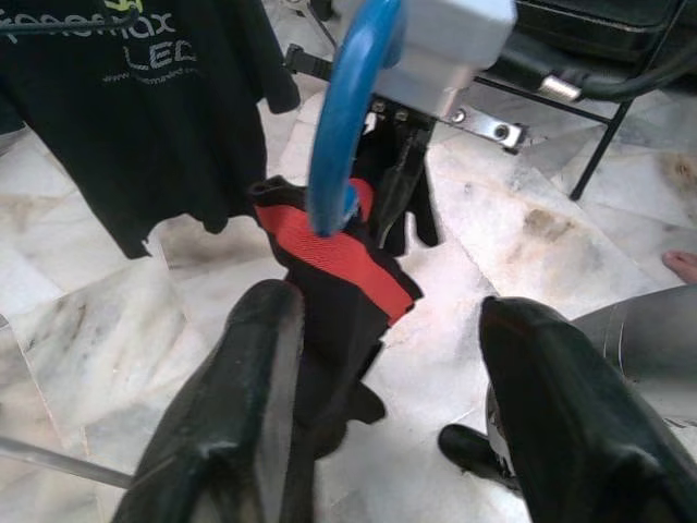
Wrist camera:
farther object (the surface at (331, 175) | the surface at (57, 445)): The surface at (57, 445).
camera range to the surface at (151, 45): 58.3 cm.
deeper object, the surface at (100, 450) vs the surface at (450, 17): The surface at (100, 450).
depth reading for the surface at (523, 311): 8.8 cm.
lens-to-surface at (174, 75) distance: 62.3 cm.
